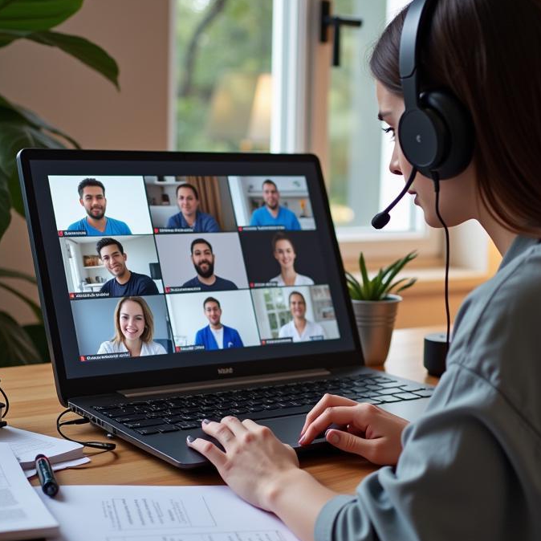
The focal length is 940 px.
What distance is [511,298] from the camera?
0.66 meters

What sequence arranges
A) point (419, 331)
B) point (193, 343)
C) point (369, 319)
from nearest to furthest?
point (193, 343) < point (369, 319) < point (419, 331)

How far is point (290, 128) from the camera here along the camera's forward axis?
2507 millimetres

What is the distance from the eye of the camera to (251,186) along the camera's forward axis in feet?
4.12

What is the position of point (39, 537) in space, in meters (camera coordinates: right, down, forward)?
(-0.17, 0.20, 0.72)

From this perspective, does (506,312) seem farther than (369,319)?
No

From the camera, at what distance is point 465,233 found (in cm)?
282

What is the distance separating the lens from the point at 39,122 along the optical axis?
1.64m

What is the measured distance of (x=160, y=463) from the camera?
90 cm

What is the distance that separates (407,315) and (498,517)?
6.52 ft

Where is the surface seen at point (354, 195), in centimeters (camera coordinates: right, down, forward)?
(25, -22, 275)

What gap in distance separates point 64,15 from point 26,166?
0.57 metres

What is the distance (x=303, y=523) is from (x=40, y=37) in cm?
115

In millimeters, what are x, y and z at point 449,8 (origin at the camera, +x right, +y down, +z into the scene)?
(152, -222, 789)

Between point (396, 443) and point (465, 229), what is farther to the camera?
point (465, 229)

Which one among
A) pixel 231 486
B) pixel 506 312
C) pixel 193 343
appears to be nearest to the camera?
pixel 506 312

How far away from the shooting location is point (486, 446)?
63 cm

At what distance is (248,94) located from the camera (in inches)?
98.6

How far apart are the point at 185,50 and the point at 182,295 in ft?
5.02

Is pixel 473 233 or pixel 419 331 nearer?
pixel 419 331

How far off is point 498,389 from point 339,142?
2099mm

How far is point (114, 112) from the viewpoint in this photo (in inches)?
80.4

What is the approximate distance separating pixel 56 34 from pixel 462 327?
115 cm
